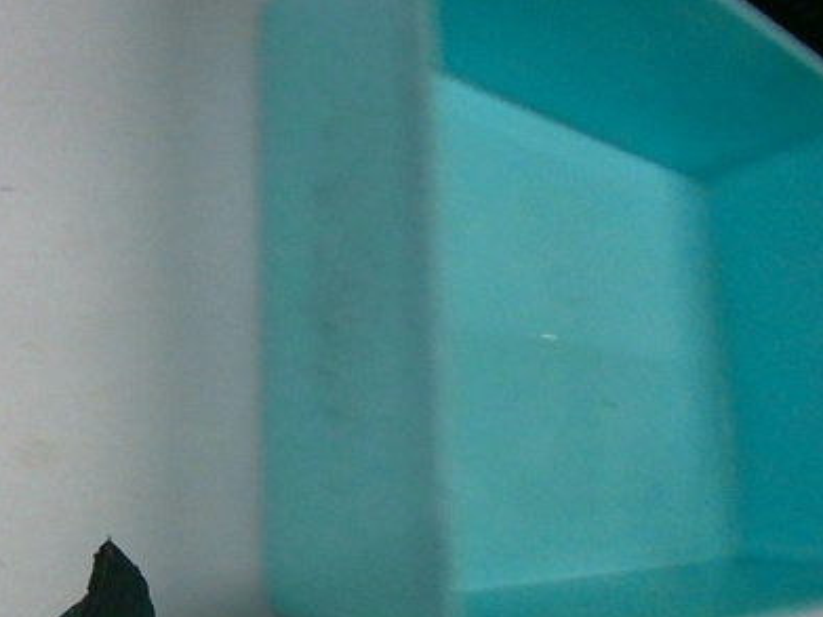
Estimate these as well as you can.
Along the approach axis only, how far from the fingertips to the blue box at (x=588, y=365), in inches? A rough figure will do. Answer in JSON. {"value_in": 11}
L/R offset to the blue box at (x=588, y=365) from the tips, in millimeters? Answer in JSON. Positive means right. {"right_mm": 62}
